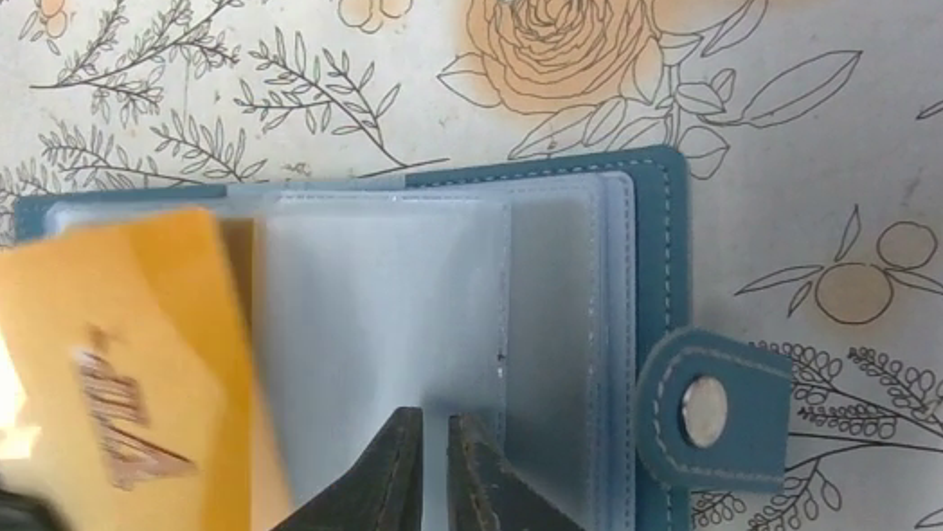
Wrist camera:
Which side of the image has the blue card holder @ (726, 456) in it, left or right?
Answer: right
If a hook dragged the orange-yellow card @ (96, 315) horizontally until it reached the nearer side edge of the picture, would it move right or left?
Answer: left
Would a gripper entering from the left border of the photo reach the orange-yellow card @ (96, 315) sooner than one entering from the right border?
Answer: yes
